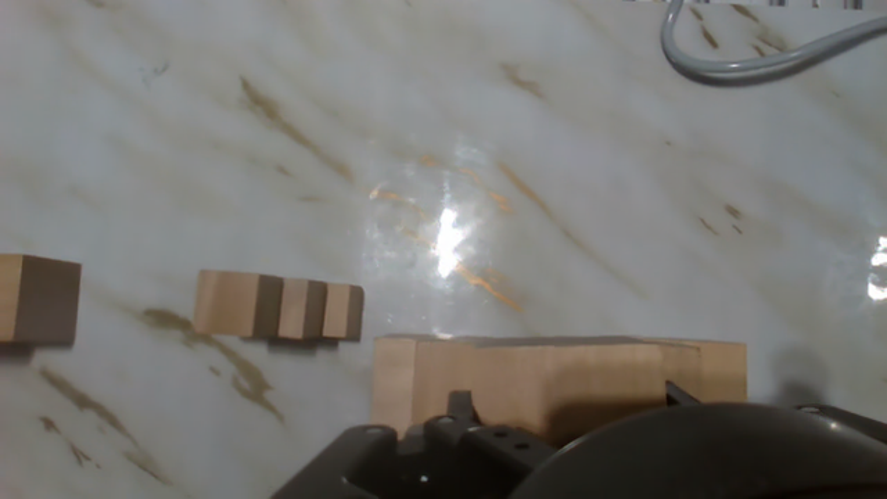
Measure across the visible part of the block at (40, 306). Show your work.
Physical size ≈ 4.9 cm
Edge pixels: (40, 258), (40, 343)
Size in pixels = 343 - 258 = 85 px
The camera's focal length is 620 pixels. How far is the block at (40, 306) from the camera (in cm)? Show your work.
Distance = focal length × physical size / size in pixels = 620 × 4.9 / 85 = 35.7 cm
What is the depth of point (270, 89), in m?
0.399
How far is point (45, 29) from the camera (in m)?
0.414
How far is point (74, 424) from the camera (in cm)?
38.4
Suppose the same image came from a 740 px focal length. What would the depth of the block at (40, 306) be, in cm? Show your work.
Distance = focal length × physical size / size in pixels = 740 × 4.9 / 85 = 42.7 cm
